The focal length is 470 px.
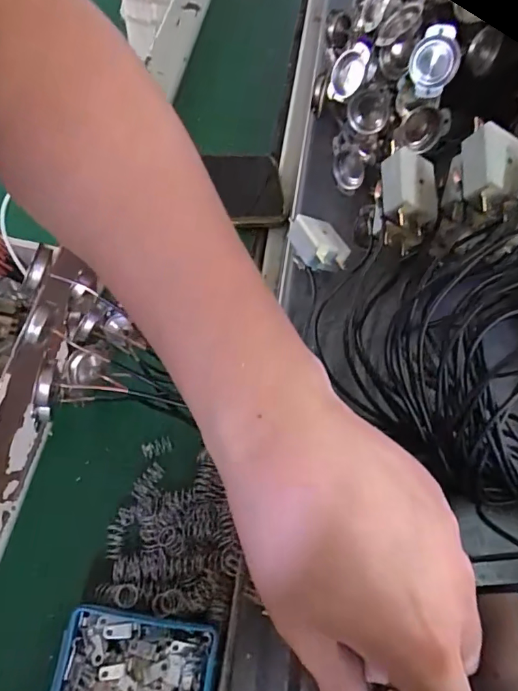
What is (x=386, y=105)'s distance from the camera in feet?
1.100

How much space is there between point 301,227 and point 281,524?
21.5cm

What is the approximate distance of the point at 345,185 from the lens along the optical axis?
0.363 metres

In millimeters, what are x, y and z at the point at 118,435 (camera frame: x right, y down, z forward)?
(-86, 56, 291)

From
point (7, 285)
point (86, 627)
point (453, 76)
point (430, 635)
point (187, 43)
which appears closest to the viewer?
point (430, 635)

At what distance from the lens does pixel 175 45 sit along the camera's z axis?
2.399 ft

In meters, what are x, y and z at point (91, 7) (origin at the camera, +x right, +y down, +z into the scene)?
(-0.068, -0.137, 0.191)

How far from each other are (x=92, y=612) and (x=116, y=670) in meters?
0.028

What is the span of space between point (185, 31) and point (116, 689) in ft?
2.439

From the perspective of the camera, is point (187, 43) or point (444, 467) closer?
point (444, 467)

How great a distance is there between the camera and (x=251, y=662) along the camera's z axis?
0.713ft

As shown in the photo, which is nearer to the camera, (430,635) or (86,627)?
(430,635)

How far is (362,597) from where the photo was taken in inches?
5.75

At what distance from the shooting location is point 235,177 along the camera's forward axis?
0.408m

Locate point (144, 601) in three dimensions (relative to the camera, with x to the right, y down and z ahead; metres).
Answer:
(-0.057, 0.128, 0.236)

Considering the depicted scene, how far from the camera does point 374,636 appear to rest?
5.71 inches

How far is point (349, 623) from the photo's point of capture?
0.486 ft

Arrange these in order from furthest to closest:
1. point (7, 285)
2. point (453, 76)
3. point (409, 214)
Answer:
point (7, 285)
point (453, 76)
point (409, 214)

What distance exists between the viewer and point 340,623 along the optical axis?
0.490 ft

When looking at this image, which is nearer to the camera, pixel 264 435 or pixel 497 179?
pixel 264 435

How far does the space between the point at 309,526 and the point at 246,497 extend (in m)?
0.022

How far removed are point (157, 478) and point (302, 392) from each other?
145 mm

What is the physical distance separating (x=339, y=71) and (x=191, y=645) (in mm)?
379
